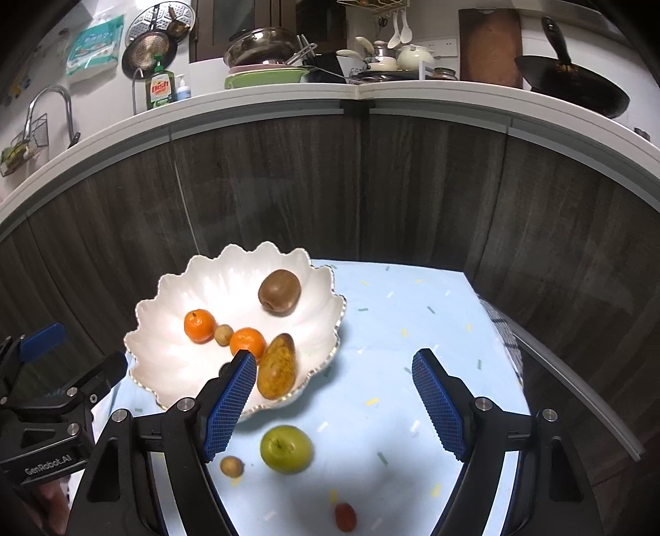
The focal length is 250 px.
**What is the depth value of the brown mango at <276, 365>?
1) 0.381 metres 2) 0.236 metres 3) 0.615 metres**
2

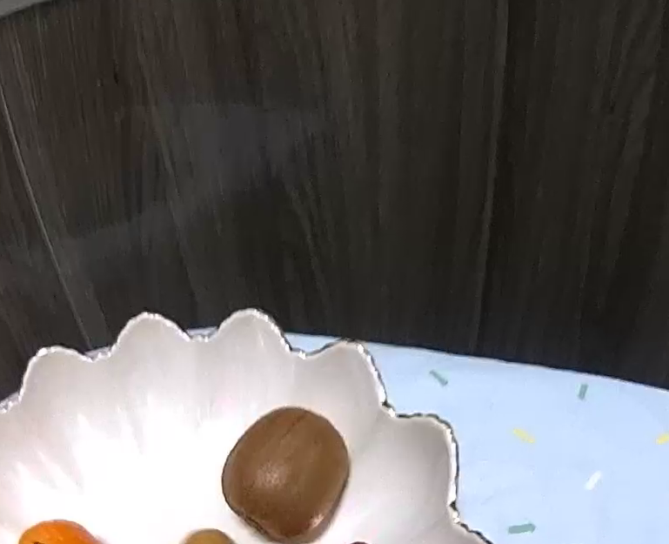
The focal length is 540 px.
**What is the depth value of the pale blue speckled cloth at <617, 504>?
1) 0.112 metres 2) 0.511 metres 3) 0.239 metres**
3

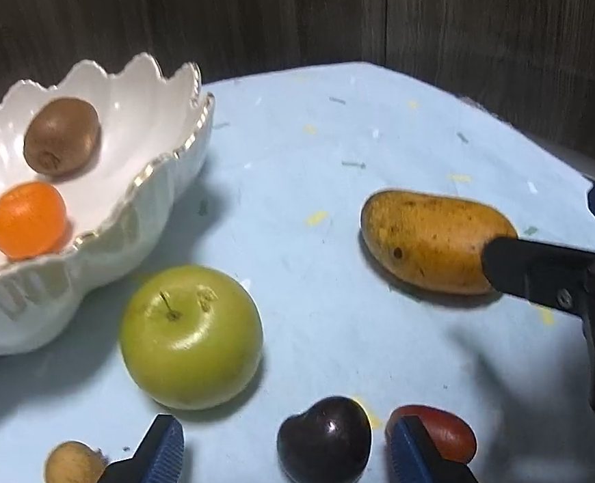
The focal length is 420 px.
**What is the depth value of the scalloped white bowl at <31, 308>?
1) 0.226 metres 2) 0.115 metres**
2

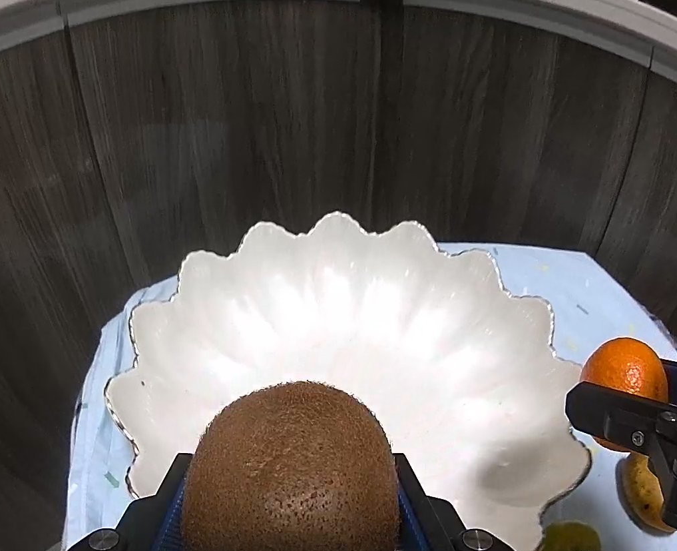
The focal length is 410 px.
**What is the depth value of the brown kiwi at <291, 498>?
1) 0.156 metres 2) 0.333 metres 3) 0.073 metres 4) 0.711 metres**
3

